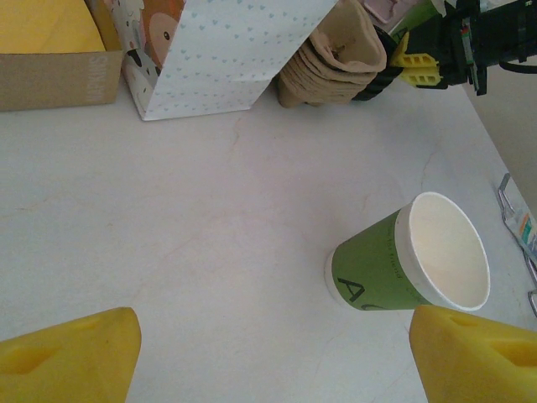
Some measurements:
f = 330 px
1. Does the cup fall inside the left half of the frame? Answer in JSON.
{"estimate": "no"}
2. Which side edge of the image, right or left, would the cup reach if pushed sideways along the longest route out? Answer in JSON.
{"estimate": "left"}
